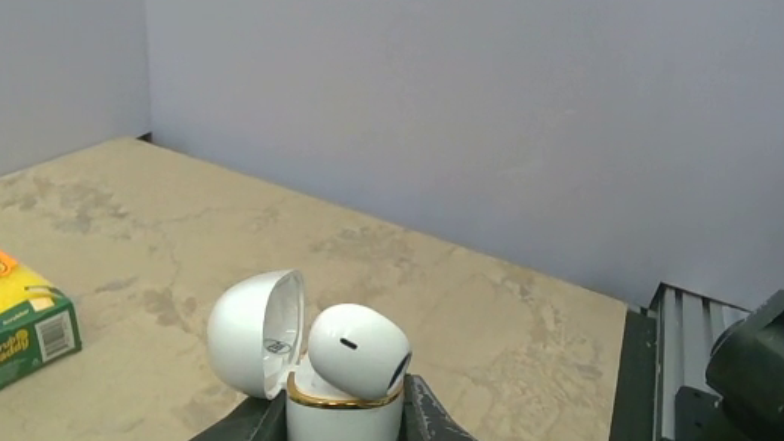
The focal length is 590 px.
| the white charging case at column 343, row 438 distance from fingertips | 1.7 inches |
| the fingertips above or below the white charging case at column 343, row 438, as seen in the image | above |
